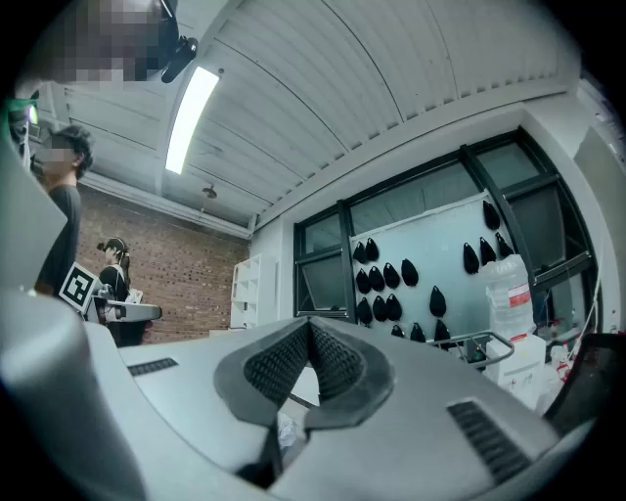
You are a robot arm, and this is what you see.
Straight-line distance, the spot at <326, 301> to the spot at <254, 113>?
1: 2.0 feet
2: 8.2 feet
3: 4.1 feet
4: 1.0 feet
2: 8.2 feet

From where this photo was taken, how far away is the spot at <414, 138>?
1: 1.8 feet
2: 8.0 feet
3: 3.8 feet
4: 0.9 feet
3: 3.8 feet

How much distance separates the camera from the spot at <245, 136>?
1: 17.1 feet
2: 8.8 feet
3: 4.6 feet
3: 4.6 feet

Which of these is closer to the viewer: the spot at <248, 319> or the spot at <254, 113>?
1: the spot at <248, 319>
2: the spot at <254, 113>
2: the spot at <254, 113>

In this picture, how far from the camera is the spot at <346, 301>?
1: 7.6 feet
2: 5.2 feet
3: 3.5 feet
2: 5.2 feet

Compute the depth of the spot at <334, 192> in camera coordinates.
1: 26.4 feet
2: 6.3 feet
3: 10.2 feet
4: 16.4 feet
2: 6.3 feet

